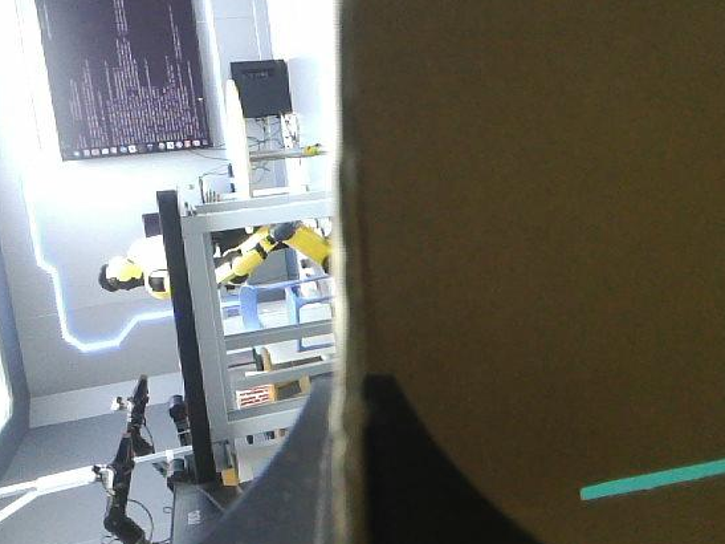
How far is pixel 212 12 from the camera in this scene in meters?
5.183

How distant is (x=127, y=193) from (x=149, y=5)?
1494 millimetres

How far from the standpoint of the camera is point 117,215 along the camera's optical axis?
5.467 metres

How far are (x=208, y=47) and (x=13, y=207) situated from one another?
6.710 ft

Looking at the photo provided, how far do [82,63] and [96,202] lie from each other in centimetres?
110.7

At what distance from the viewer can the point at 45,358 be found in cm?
570.6

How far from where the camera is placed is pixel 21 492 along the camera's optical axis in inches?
91.57

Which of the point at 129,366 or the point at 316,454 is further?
the point at 129,366

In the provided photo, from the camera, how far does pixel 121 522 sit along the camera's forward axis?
6.551 feet

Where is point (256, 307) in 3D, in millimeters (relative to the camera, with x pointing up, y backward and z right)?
(-266, -4956, -804)

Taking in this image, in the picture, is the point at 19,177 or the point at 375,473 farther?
the point at 19,177

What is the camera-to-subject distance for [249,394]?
3074 mm

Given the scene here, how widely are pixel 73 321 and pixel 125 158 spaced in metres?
1.497

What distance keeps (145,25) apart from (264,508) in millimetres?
5641

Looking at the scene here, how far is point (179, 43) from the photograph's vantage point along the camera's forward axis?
5168mm

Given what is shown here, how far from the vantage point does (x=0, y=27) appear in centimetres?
493.0

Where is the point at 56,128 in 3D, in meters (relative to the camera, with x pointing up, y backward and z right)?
(1.145, -5.164, -2.430)

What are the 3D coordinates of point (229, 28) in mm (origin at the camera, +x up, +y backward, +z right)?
(1967, -5241, -1070)

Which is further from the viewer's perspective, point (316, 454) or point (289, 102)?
point (289, 102)

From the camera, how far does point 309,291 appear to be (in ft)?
16.795

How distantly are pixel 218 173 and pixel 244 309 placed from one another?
4.373 feet
